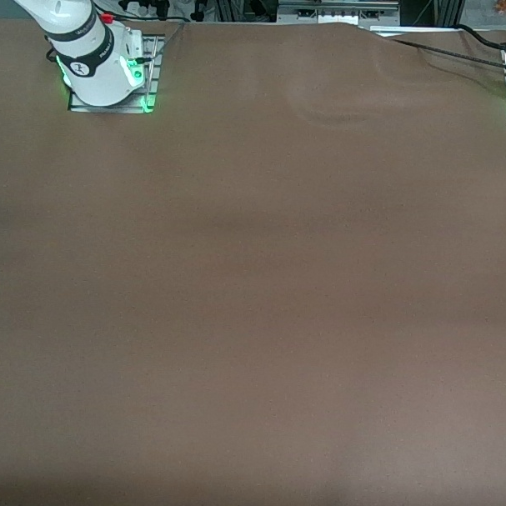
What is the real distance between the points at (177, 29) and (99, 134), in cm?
33.3
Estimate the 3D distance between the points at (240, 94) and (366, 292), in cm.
56.1
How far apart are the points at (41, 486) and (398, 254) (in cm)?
81.4
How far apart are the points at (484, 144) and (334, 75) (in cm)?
38.1
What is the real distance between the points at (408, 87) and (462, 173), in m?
0.239
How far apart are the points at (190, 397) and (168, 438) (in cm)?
8.5
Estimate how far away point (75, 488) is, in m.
0.990
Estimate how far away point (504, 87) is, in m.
1.268
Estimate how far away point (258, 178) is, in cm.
119.7
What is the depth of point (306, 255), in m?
1.139
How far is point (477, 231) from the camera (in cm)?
115.3
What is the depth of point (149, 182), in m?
1.191
